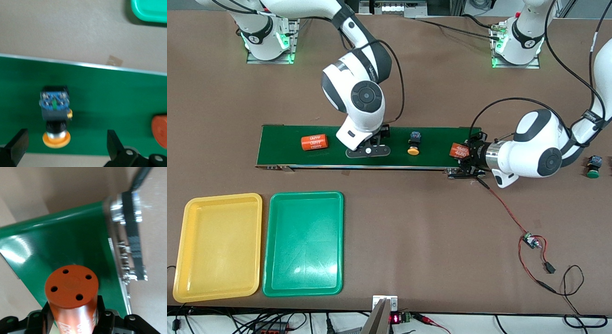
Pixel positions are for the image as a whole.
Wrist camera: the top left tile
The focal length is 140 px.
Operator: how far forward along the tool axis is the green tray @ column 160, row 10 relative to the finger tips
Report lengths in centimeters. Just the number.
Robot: 9.2
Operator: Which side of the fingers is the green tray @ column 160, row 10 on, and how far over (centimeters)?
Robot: right by 15.8
